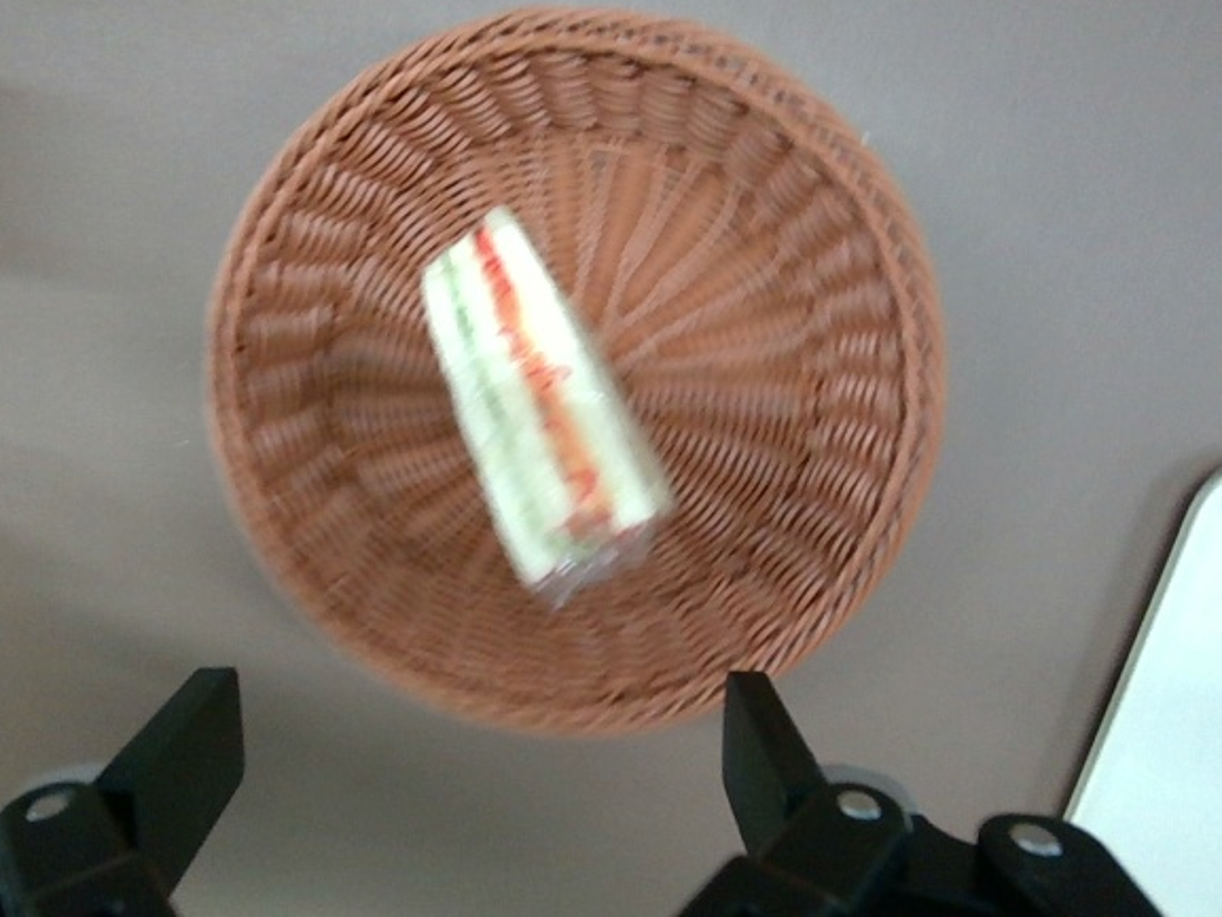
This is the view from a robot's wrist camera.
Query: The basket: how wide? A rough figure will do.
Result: Approximately 286 mm.
